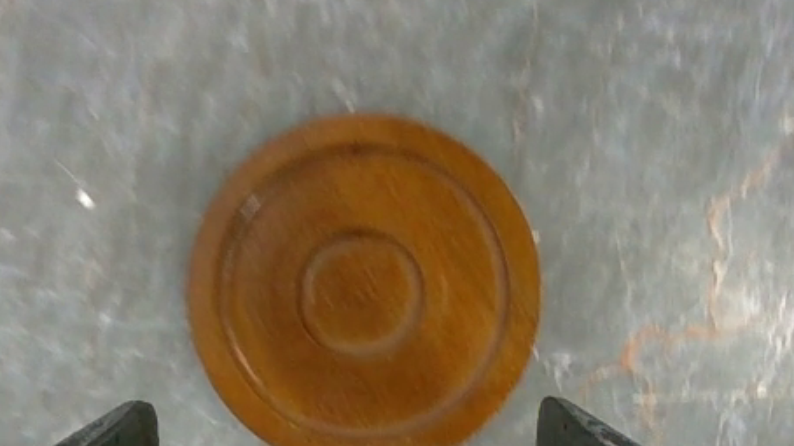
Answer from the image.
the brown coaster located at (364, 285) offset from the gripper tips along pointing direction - 0.077 meters
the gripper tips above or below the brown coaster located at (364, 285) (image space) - below
